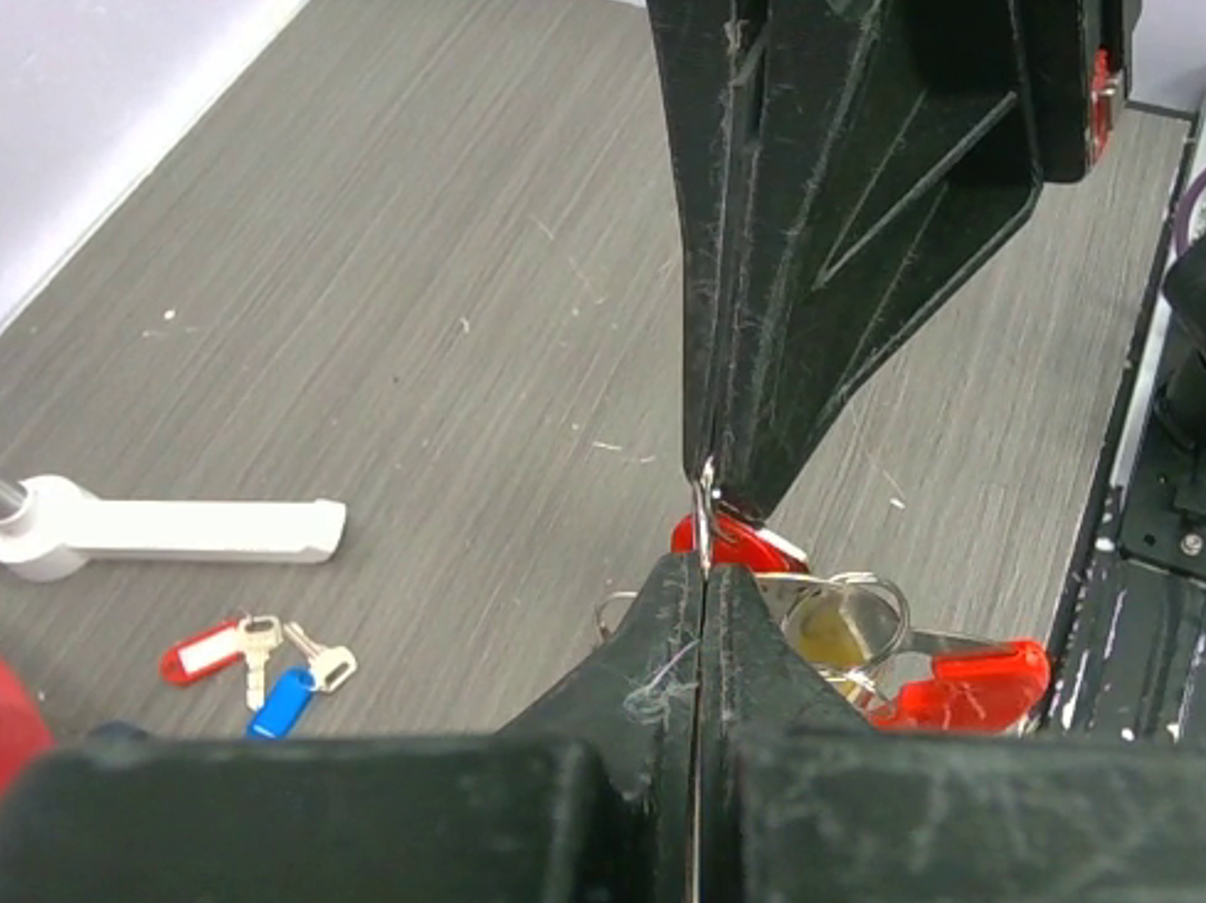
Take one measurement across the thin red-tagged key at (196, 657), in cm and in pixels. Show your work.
True size ≈ 4.3 cm
Opposite edges: (161, 674), (239, 638)
Apparent size = √((239 - 161)² + (674 - 638)²) = 86 px
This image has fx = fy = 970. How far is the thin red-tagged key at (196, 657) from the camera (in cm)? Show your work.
Distance from the camera = focal length · true size / apparent size = 970 · 4.3 / 86 = 48.5 cm
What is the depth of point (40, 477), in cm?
55.3
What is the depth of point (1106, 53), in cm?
15.6
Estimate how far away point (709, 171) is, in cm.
14.2
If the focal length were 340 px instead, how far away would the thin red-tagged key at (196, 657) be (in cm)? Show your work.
Distance from the camera = focal length · true size / apparent size = 340 · 4.3 / 86 = 17.0 cm
